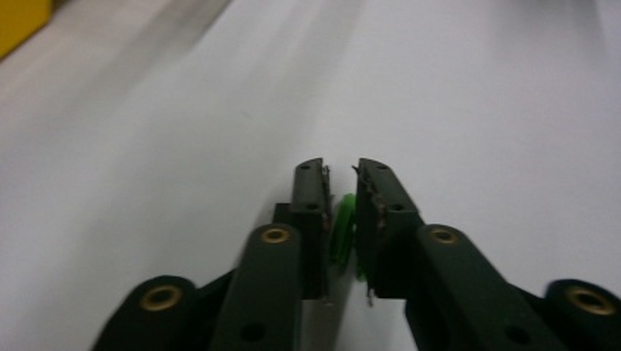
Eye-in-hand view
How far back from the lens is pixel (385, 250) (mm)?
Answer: 75 mm.
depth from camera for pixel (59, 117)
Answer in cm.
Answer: 12.2 cm.
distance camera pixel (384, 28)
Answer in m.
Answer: 0.172 m.
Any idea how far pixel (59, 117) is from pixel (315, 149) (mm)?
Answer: 101 mm.
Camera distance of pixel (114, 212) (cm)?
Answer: 10.7 cm.
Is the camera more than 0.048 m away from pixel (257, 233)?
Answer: Yes.
